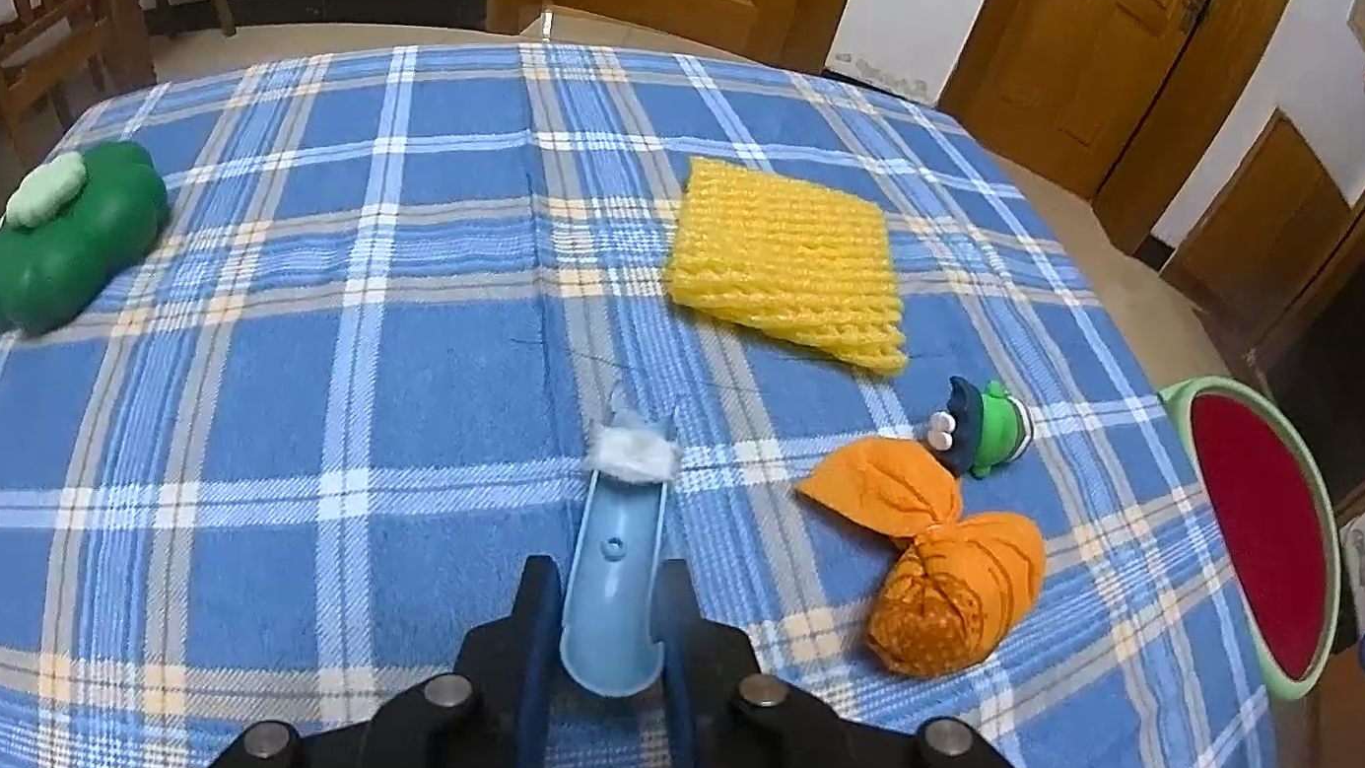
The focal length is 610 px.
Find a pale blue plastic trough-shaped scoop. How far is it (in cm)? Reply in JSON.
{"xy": [612, 652], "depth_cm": 10.8}
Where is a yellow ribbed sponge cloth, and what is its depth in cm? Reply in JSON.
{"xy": [777, 255], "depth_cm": 18.0}
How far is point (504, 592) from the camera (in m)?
0.13
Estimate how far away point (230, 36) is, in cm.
143.9
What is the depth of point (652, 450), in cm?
13.4
